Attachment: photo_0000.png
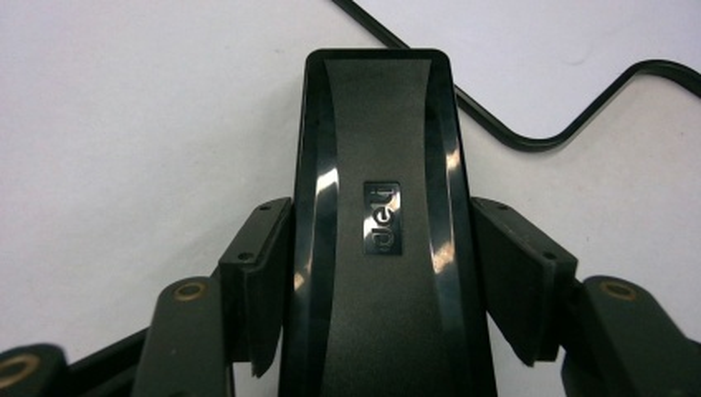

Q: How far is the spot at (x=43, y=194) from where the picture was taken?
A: about 12.8 cm
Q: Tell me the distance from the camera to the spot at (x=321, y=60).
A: about 10.6 cm
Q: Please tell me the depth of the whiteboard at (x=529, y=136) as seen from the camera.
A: about 13.7 cm
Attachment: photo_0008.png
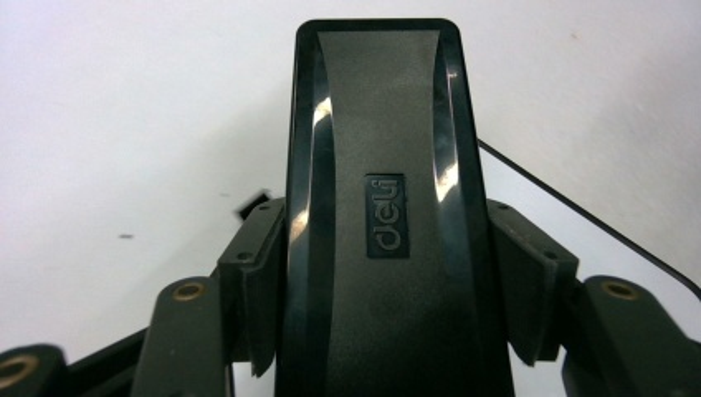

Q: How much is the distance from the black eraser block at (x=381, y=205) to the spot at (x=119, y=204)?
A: about 13.2 cm
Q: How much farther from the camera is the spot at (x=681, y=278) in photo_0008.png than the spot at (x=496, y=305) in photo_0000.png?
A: 7.5 cm
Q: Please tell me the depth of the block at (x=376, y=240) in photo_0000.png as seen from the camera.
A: about 8.3 cm
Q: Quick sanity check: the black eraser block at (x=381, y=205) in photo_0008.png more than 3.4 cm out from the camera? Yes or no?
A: yes
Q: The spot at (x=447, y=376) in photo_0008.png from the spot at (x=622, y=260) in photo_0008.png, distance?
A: about 12.6 cm
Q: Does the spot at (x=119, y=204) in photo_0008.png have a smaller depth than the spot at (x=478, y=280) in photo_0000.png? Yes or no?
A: no
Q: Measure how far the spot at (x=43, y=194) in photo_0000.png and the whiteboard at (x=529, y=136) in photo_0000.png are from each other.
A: about 18.1 cm
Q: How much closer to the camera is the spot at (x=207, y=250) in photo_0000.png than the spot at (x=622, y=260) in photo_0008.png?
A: 3.0 cm
